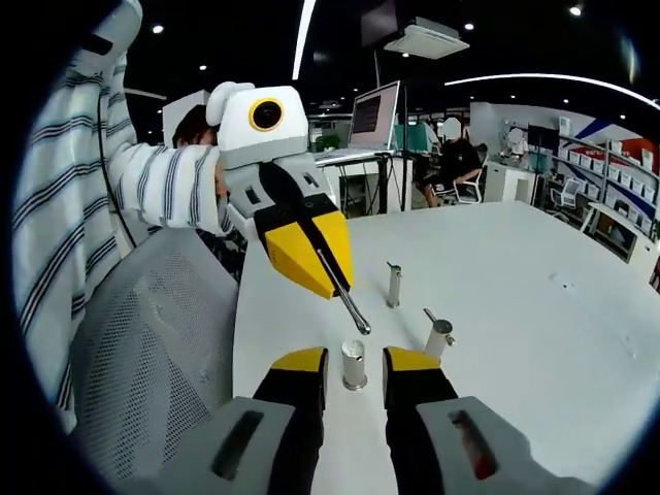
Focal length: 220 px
Prompt: Camera distance of point (x=295, y=159)?
Response: about 17.2 centimetres

Prompt: Camera distance of point (x=432, y=293)?
Response: about 31.4 centimetres

Prompt: Camera distance of point (x=236, y=294)?
Response: about 34.6 centimetres

Prompt: Camera distance of point (x=461, y=154)?
Response: about 175.0 centimetres

Prompt: Camera distance of point (x=166, y=274)?
Response: about 21.9 centimetres

Prompt: Camera distance of point (x=337, y=129)?
Response: about 488.9 centimetres

Prompt: I'm wondering how far point (x=461, y=154) is from point (x=305, y=175).
Response: about 215.7 centimetres

